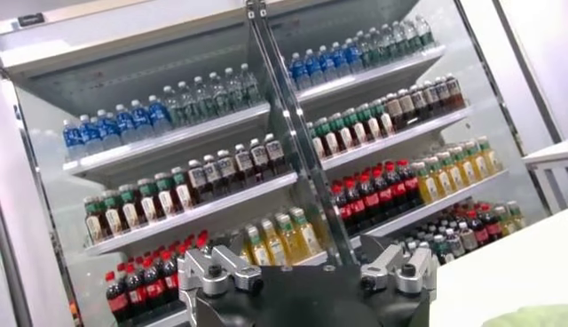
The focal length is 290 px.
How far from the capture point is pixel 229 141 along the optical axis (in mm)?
1482

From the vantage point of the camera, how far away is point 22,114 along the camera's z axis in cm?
106.6

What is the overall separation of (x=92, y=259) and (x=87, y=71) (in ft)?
2.44

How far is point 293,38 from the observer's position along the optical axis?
142.8cm

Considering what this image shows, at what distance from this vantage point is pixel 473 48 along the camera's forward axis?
4.511 feet

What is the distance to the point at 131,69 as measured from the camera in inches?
47.93

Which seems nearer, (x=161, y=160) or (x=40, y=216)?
(x=161, y=160)

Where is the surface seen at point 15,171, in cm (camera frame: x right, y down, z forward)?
(-151.1, 2.0, 163.2)

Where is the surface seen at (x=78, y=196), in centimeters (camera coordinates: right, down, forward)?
(-84.7, 11.7, 119.6)

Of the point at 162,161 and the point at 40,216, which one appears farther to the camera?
the point at 40,216

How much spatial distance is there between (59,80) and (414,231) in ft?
5.70

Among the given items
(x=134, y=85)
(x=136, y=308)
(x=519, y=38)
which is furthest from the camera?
(x=519, y=38)

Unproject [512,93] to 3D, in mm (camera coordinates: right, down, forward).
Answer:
(1702, -554, 2160)

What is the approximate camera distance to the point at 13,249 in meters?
1.63

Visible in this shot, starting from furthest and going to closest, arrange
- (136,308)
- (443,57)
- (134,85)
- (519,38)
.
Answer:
(519,38) → (443,57) → (134,85) → (136,308)

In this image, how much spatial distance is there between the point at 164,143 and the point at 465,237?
4.540 ft

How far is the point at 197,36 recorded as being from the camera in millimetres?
1193

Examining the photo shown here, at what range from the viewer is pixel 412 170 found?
140.4cm

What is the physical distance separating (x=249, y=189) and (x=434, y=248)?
2.868 feet

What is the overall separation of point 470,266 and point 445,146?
4.171 feet

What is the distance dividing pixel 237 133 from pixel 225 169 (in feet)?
0.85

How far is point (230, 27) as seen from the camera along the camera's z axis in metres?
1.22

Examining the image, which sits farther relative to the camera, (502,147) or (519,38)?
(519,38)
